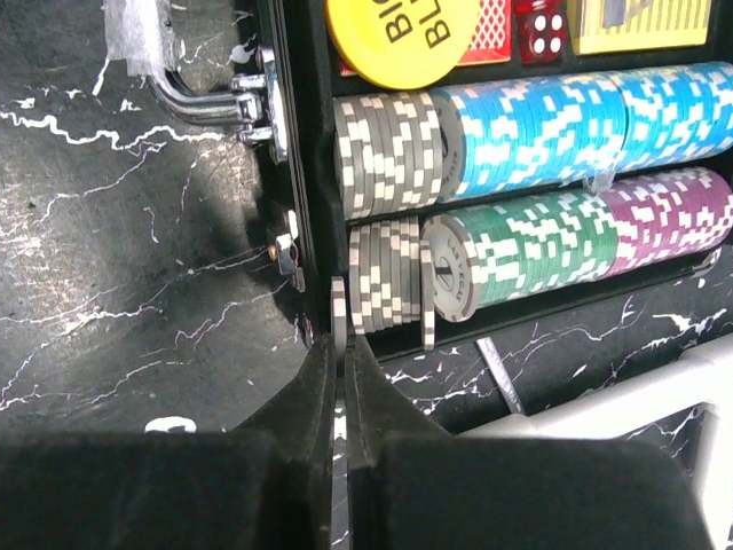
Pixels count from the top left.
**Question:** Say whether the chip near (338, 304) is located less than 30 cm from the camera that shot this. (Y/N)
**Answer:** Y

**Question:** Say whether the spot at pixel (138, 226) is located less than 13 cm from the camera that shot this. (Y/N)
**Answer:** N

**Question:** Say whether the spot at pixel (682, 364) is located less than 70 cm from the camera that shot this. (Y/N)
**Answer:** Y

